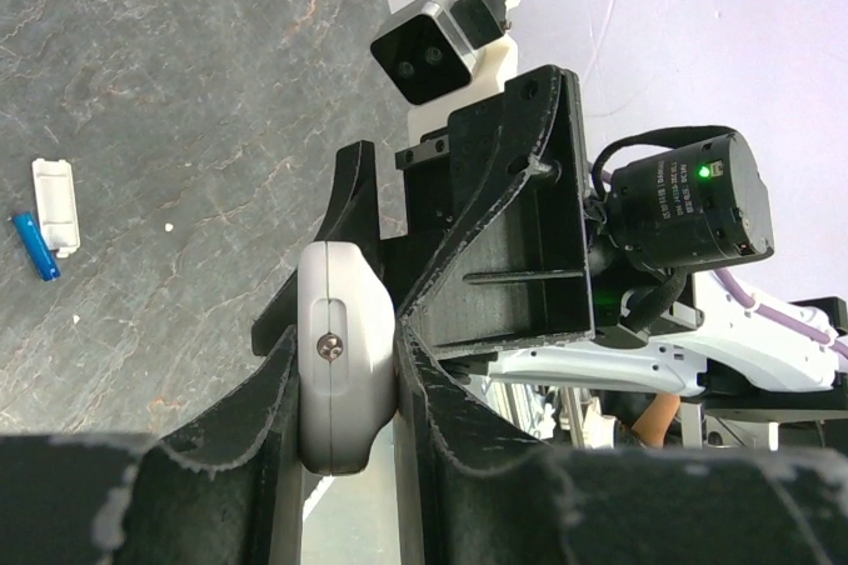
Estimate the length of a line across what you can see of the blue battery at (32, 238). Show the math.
Physical size ≈ 4.3 cm
Endpoints: (20, 214), (53, 279)
Size in the image = sqrt((53 - 20)^2 + (279 - 214)^2) = 73 px
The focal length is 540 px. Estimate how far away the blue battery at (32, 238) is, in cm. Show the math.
Distance = focal length * physical size / size in the image = 540 * 4.3 / 73 = 31.8 cm
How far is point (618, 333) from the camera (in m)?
0.31
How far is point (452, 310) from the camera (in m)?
0.17
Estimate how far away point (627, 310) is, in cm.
30.1
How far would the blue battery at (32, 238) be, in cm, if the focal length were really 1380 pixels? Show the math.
Distance = focal length * physical size / size in the image = 1380 * 4.3 / 73 = 81.3 cm
